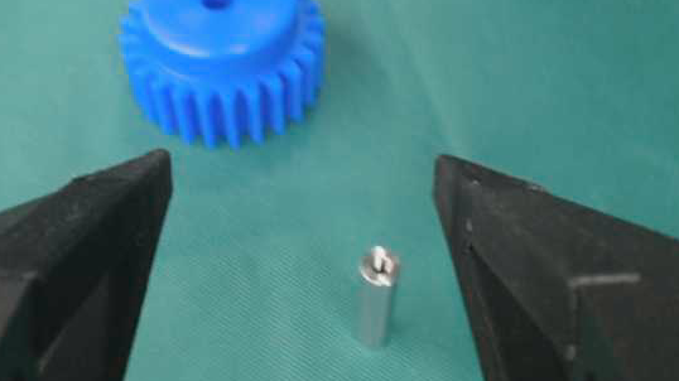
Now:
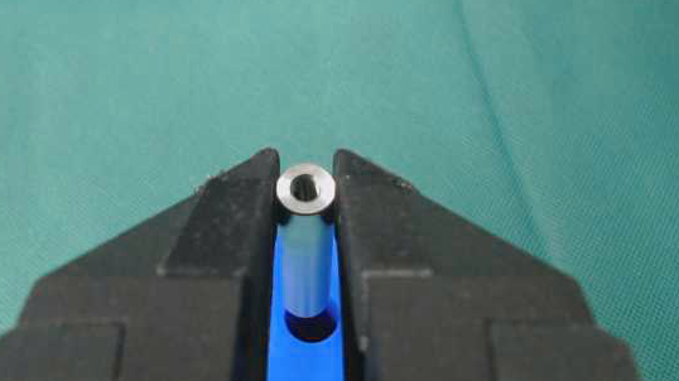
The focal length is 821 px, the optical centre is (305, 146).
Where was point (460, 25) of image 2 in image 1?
out of view
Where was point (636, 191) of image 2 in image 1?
out of view
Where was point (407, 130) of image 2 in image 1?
out of view
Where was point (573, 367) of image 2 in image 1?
on the gripper
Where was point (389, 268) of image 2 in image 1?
on the gripper
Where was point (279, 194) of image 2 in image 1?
moved
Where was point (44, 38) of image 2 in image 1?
out of view
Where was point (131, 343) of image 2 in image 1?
on the gripper
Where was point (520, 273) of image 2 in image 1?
on the gripper
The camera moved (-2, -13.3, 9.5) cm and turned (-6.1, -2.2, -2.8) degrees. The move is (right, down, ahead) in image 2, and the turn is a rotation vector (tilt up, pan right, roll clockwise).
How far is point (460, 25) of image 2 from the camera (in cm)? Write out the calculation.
In image 1: out of view, so can't triangulate
Depth ≈ 30.9 cm
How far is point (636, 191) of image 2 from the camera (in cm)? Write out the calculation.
In image 1: out of view, so can't triangulate
Depth ≈ 27.3 cm
